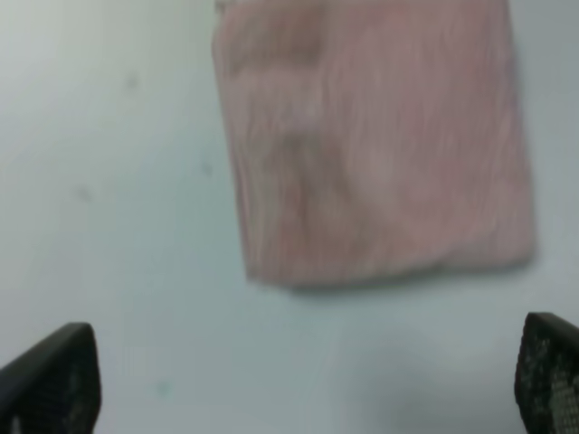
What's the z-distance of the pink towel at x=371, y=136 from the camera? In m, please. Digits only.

0.284

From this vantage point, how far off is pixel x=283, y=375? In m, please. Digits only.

0.361

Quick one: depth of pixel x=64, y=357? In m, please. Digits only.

0.097

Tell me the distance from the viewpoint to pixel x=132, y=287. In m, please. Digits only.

0.347

